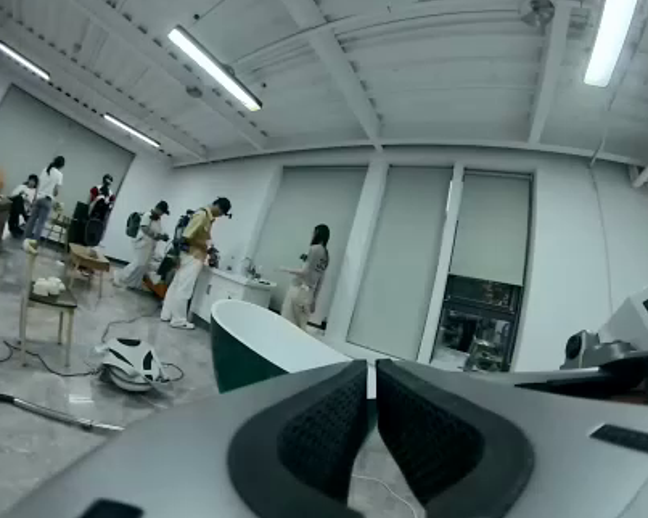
Query: What distance separates point (497,195) from the camera? Answer in centimeters. Number only.
Result: 206
Query: which is deeper point (201,92) or point (184,200)
Result: point (184,200)
Query: Tell me how far into the scene point (576,234) sits, measured from the camera. Answer in centimeters. Number only.
Result: 144
Query: Can you see whether point (291,29) or point (283,166) is farther from the camera?
Result: point (283,166)
Query: Tell me the distance from the viewpoint to point (518,132). Answer in centimeters. Number only.
Result: 173
Query: how far away is point (283,166) from point (201,92)
Answer in centimeters. Number only.
Result: 165
Query: Could you tell me how far apart point (497,195) and point (291,29) really are? Answer in centimeters. Number only.
Result: 254
